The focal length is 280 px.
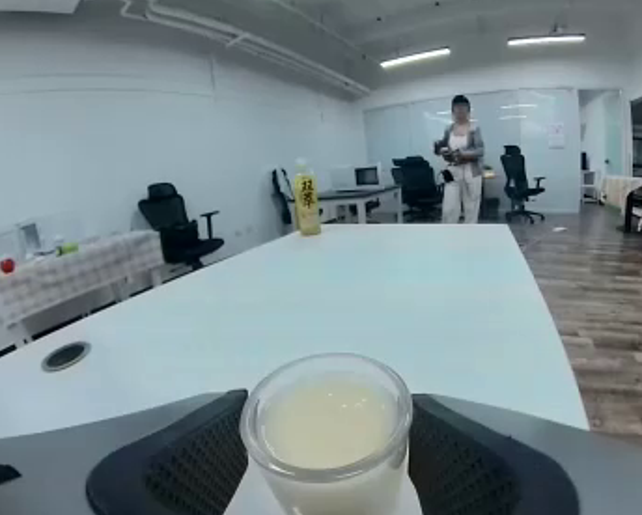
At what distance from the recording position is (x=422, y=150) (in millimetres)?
5025

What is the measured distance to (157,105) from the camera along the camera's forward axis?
2352 mm

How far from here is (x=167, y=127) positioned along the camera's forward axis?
247.9 cm

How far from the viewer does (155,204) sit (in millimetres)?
2405

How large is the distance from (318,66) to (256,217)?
234.7 centimetres

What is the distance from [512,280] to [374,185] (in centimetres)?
227.0

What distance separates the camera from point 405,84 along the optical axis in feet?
15.935

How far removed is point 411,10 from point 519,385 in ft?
17.089

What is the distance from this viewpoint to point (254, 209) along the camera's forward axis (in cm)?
361.6

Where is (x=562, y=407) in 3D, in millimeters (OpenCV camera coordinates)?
(157, 99, 135)

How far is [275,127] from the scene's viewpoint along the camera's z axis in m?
3.751

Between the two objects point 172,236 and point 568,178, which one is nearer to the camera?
point 172,236

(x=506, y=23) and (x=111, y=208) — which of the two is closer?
(x=111, y=208)

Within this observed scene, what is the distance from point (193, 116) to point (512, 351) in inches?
131.33

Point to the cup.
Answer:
(331, 450)

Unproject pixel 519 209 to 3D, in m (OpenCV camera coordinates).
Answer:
(3.177, -0.763, 3.901)

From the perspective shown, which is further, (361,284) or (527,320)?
(361,284)

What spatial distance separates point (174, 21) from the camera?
1.944 m
